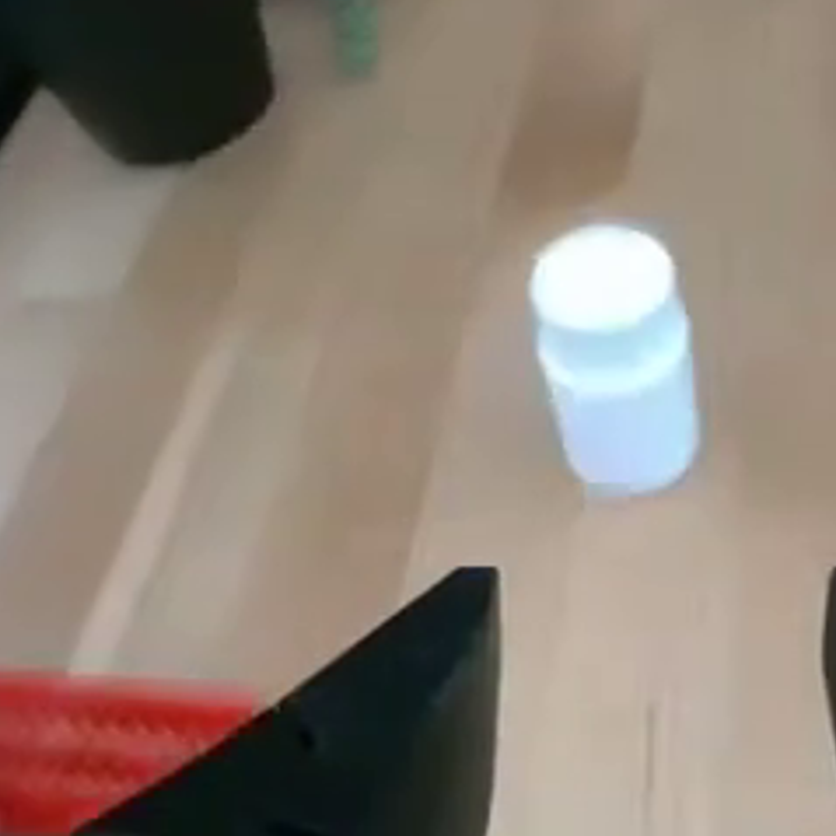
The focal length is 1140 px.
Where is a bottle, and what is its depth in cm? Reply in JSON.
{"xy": [606, 302], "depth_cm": 27.0}
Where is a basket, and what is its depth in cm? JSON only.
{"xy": [47, 746], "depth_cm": 25.4}
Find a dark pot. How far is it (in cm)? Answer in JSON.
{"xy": [117, 8], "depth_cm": 39.2}
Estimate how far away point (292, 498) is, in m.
0.341
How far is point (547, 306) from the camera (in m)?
0.272
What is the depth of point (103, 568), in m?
0.337
